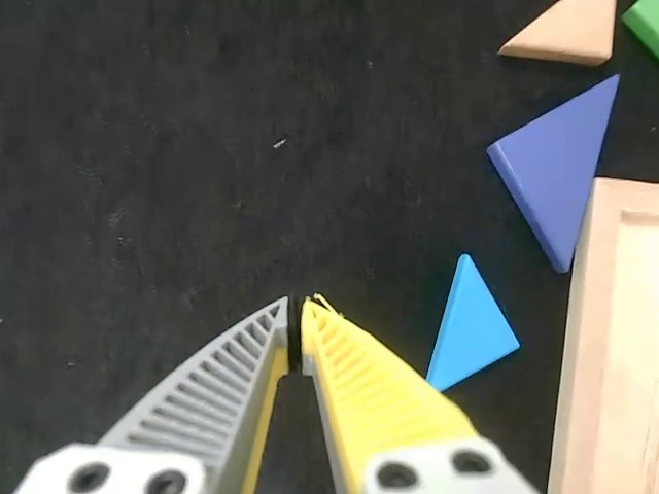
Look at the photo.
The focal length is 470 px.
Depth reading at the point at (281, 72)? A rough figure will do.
16 centimeters
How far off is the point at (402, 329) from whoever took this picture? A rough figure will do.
16 centimeters
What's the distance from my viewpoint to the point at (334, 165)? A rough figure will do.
16 centimeters
